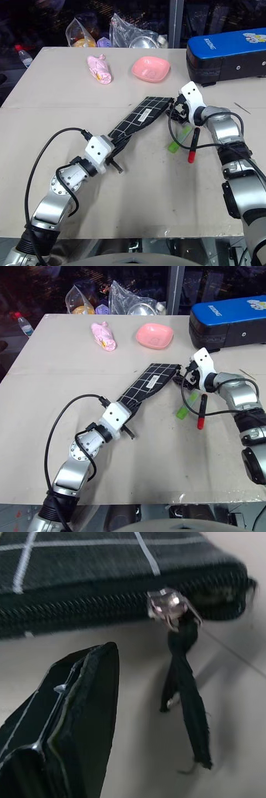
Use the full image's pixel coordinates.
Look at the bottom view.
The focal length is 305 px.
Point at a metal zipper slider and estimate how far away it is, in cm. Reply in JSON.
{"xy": [172, 605], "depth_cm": 9.4}
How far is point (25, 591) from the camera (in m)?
0.09
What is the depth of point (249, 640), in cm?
15.4
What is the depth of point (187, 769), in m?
0.12
